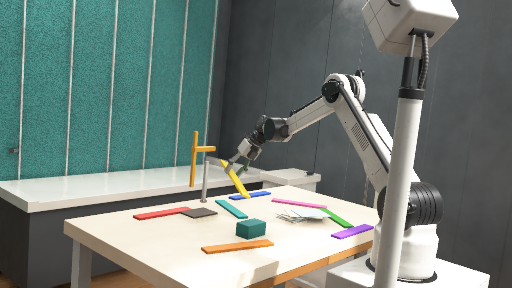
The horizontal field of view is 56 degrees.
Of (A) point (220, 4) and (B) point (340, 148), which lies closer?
(B) point (340, 148)

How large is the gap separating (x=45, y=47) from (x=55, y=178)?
2.856 feet

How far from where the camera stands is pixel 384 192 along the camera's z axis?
1314 millimetres

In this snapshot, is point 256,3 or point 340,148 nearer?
point 340,148

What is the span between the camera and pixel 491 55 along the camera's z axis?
10.169 feet

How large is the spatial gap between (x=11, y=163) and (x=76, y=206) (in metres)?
0.648

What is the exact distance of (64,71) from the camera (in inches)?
128.70

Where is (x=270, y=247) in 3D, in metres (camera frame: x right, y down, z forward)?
(0.049, 0.353, 1.656)

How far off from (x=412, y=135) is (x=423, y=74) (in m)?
0.136

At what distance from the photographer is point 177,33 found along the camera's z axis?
154.13 inches

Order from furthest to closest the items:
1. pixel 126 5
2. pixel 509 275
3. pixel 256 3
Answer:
pixel 256 3 > pixel 126 5 > pixel 509 275

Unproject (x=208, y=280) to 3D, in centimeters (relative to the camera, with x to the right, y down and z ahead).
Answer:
(-13.1, 37.6, 133.9)

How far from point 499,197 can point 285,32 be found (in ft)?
7.027

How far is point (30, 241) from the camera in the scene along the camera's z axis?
263.9 centimetres

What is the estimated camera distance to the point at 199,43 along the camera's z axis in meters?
4.101

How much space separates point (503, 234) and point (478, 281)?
203.8 centimetres

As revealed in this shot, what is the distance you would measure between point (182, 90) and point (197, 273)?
2823mm

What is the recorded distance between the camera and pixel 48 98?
126.66 inches

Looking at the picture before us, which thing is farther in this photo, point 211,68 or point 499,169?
point 211,68

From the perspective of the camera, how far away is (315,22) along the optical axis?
13.074 ft

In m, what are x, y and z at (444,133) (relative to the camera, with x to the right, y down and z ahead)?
(1.285, -0.072, 3.313)

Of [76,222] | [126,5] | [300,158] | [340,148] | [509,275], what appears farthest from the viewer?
[300,158]

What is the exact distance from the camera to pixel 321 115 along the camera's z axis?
1704 mm
